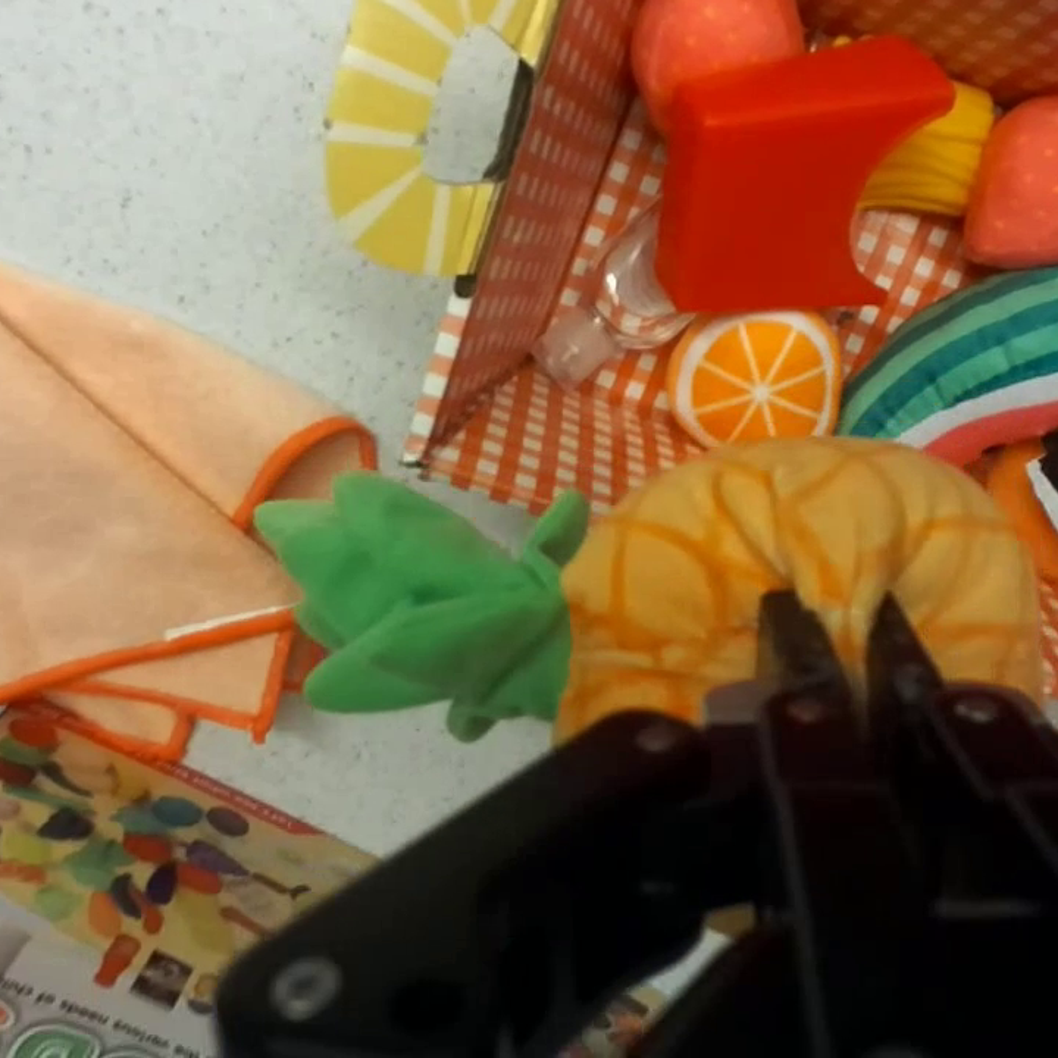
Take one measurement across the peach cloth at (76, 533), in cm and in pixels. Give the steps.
Physical size ~ 13.0 cm
Edges: (26, 696), (145, 315)
Size in pixels = sqrt((145 - 26)**2 + (696 - 315)**2) = 399 px
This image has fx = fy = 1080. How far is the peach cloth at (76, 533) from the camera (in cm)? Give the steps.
Distance from the camera = focal length * physical size / size in pixels = 1080 * 13.0 / 399 = 35.2 cm
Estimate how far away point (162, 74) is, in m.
0.329
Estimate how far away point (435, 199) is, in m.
0.248
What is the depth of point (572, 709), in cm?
17.5
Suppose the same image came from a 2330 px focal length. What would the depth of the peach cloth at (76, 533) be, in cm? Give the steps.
Distance from the camera = focal length * physical size / size in pixels = 2330 * 13.0 / 399 = 75.9 cm
